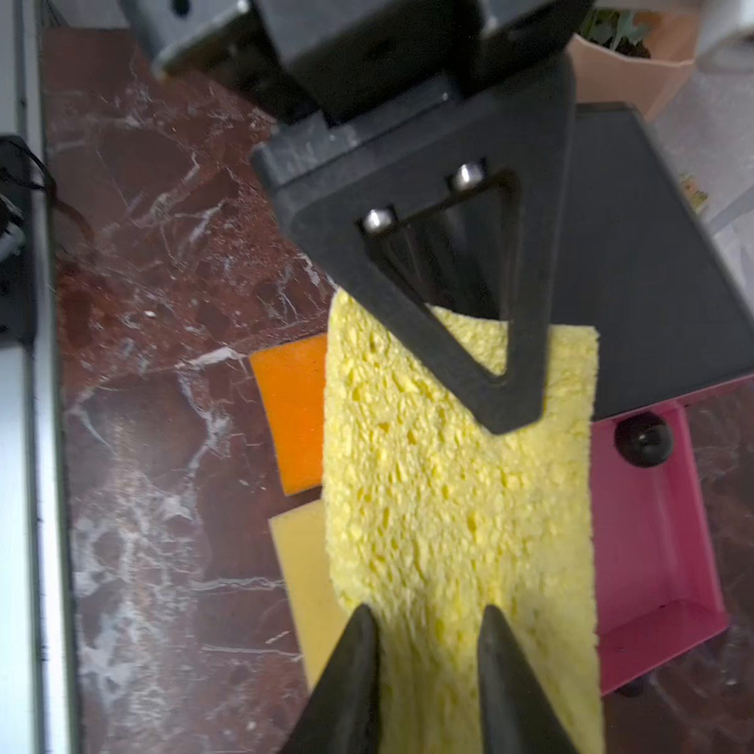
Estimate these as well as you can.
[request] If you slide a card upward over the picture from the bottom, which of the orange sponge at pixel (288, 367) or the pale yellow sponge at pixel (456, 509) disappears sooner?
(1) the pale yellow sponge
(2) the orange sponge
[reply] (1) the pale yellow sponge
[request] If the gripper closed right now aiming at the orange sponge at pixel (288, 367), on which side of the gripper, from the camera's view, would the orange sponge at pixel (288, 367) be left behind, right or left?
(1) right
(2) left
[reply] (2) left
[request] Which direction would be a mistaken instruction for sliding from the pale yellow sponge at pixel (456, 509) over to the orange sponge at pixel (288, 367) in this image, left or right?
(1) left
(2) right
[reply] (2) right
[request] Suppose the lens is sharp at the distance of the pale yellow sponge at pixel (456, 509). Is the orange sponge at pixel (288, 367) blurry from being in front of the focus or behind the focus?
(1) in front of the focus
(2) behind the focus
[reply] (2) behind the focus
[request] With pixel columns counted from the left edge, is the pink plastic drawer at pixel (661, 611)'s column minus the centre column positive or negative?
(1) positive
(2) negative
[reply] (1) positive
